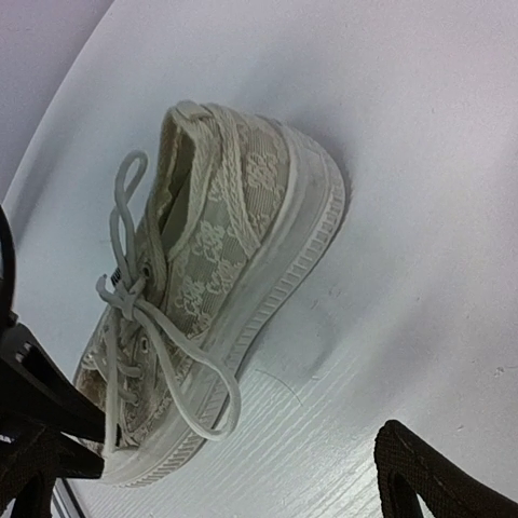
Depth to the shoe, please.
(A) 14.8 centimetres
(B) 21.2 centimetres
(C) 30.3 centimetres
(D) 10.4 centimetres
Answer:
A
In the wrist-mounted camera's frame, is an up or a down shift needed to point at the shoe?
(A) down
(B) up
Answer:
B
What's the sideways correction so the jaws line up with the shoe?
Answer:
Right by 0.9 centimetres.
